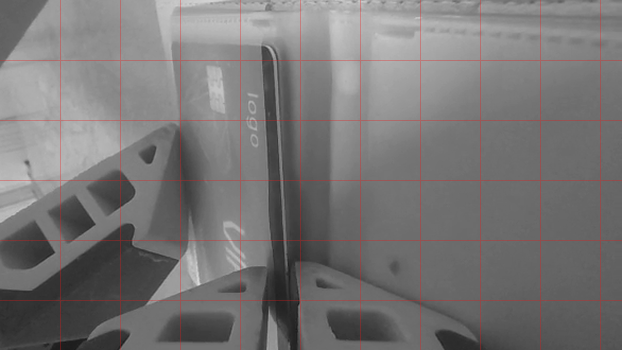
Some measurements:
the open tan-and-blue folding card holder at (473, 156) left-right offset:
right 1.0 inches
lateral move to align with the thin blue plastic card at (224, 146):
left 0.6 inches
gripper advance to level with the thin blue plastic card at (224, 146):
0.9 inches
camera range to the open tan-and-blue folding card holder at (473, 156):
2.3 inches
